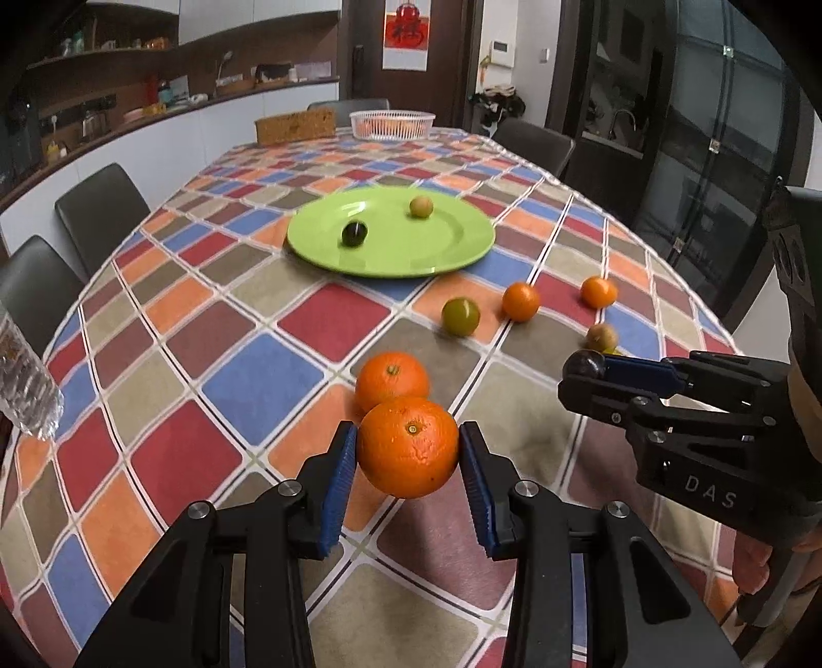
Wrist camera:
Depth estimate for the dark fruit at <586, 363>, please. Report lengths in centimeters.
Close to 14.9 cm.
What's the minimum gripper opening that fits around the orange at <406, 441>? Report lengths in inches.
Probably around 1.4 in.
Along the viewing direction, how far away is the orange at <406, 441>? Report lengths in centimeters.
Roughly 10.1 cm.
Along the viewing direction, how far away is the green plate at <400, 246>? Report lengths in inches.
The green plate at <400, 246> sits about 12.0 in away.
